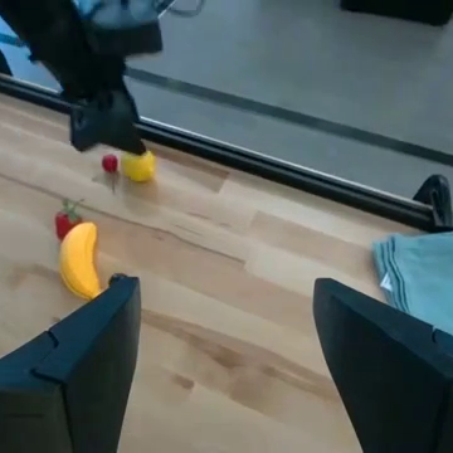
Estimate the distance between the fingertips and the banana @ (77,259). Approximately 360 mm.
